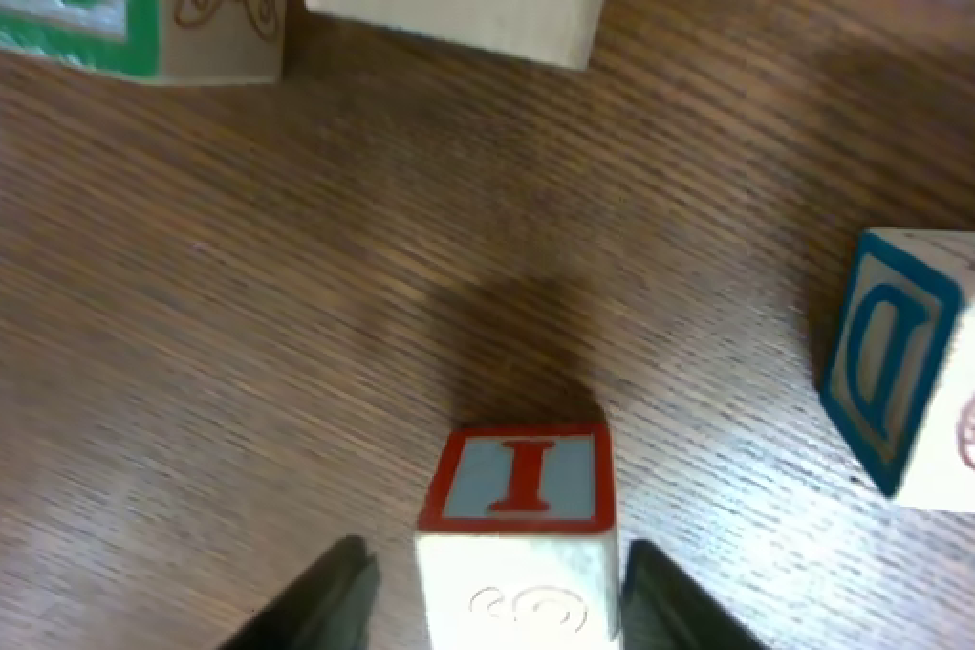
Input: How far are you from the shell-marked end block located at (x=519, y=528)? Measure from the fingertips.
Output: About 1.2 centimetres
